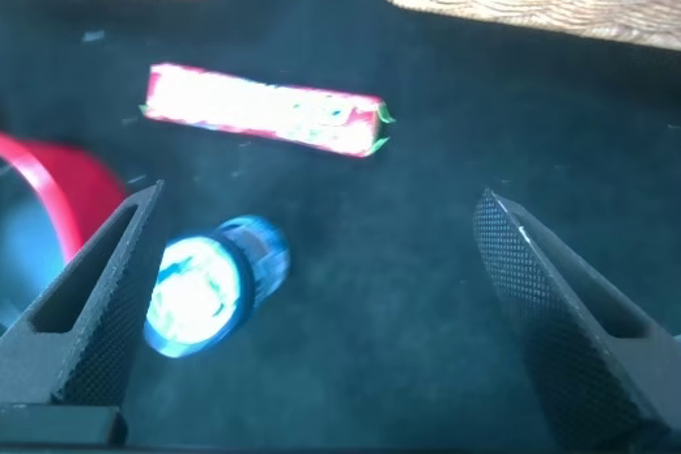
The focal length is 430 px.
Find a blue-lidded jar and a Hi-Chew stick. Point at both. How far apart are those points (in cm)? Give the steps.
Blue-lidded jar: at (208, 291), depth ≈ 16.8 cm
Hi-Chew stick: at (263, 111), depth ≈ 22.1 cm
Gap across the image ≈ 8.7 cm
Depth gap = 22.1 - 16.8 = 5.3 cm
Total distance = √(gap across the image² + depth gap²) = √(8.7² + 5.3²) = 10.2 cm
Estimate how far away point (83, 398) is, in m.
0.07
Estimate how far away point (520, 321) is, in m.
0.10
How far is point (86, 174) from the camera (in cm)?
23.6
